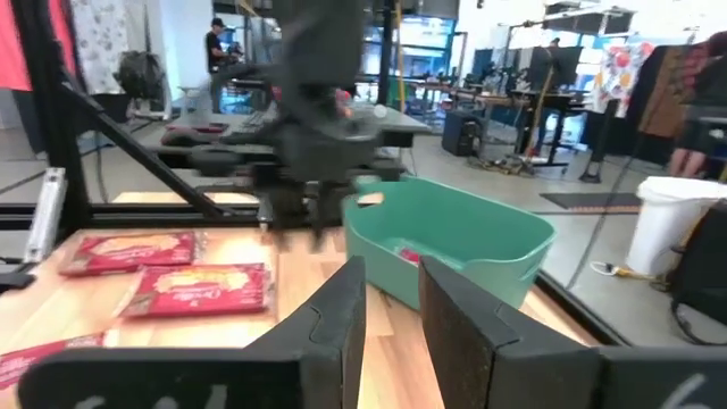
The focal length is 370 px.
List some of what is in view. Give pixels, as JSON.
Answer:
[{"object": "red packet", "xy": [412, 257]}]

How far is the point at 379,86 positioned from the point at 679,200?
5.963ft

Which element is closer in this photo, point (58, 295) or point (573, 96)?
point (58, 295)

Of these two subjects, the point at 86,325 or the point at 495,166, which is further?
the point at 495,166

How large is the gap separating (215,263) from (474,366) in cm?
54.5

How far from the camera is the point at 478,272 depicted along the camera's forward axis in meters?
0.397

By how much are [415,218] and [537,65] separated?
4.203 meters

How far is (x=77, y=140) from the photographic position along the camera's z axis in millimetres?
571

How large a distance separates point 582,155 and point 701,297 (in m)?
3.493

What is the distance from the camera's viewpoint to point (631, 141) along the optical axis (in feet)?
15.568

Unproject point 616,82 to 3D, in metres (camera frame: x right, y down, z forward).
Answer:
(3.231, -1.576, 4.588)

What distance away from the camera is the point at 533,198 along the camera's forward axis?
11.384 feet

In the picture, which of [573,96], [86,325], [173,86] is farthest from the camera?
[173,86]

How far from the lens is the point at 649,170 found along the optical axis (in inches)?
182.33

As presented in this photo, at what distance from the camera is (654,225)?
2137 mm

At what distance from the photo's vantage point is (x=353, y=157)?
0.907 ft

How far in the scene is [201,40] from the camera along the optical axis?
4.692 m

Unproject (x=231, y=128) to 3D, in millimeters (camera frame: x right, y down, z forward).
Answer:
(-388, -236, 1104)
